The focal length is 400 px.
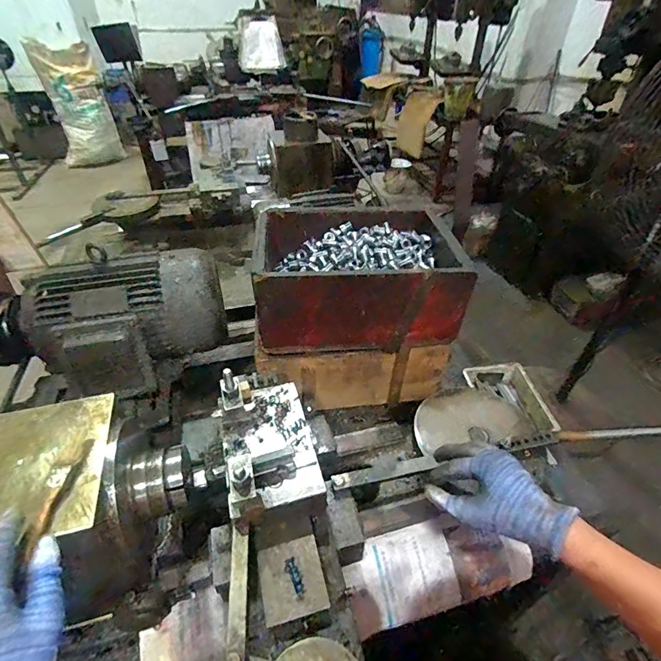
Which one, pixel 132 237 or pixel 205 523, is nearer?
pixel 205 523

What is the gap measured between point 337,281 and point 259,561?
381 millimetres

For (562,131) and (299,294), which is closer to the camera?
(299,294)

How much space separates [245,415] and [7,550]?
0.279 metres

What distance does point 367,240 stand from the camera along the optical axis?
733 millimetres

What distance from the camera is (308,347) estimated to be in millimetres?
677

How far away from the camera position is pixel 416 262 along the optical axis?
2.350ft

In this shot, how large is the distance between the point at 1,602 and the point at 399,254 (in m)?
0.662

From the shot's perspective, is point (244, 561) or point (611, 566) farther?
point (244, 561)

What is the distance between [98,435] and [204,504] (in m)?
0.199

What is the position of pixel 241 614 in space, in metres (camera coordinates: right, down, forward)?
(-0.088, 0.281, 0.391)

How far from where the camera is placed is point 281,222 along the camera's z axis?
0.774m

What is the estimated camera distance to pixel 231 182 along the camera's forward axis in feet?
3.967

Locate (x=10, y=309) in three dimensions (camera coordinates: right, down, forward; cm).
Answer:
(-52.8, -3.5, 65.5)

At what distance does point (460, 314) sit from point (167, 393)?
0.535 m

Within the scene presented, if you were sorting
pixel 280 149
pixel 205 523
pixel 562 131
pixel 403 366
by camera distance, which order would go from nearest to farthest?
pixel 205 523 < pixel 403 366 < pixel 280 149 < pixel 562 131

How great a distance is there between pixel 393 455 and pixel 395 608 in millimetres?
199

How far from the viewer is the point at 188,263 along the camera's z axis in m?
0.691

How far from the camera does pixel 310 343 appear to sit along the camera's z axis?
2.208 feet

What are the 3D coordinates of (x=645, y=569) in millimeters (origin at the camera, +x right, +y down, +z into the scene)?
(281, 213, 353)

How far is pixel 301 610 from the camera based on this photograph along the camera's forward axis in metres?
0.410

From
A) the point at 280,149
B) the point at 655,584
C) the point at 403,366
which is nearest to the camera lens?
the point at 655,584

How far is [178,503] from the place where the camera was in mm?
422
